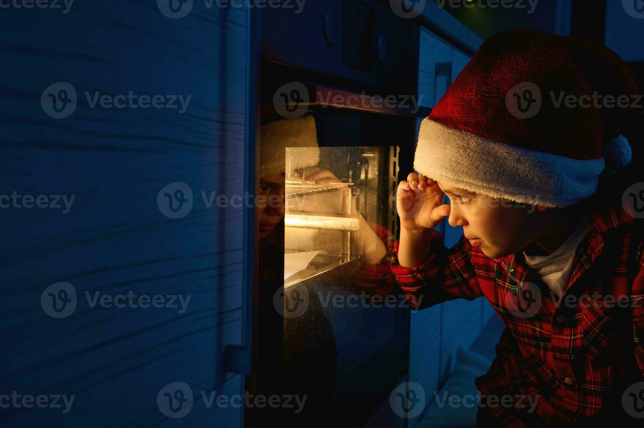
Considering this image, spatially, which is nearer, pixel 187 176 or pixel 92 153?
pixel 92 153

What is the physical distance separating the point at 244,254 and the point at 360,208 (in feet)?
1.46

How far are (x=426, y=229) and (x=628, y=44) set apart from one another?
77.7 inches

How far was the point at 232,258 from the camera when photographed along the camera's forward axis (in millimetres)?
656

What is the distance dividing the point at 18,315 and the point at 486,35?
209 centimetres

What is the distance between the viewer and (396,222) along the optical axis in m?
1.15

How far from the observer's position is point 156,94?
524mm

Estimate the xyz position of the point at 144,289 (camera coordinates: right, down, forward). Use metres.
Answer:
(-0.17, 0.07, 0.53)

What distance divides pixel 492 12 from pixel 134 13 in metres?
1.95

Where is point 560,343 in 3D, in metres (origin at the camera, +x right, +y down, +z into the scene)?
(0.39, 0.21, 0.88)

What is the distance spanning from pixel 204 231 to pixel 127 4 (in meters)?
0.25

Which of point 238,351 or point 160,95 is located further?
point 238,351

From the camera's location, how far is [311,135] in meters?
0.75

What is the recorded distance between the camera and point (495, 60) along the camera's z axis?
28.6 inches

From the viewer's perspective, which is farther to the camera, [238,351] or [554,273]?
[554,273]

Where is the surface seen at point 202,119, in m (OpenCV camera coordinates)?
(-0.13, -0.10, 0.59)

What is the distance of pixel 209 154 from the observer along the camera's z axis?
602mm

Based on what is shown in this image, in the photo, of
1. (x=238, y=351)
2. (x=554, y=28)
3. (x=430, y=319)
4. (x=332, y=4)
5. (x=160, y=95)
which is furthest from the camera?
(x=554, y=28)

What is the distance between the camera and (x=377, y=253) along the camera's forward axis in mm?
1090

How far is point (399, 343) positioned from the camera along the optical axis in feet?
3.89

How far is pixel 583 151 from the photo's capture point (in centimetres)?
71

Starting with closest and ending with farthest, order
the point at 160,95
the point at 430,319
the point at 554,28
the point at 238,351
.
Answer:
the point at 160,95, the point at 238,351, the point at 430,319, the point at 554,28

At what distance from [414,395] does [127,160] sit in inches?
42.2
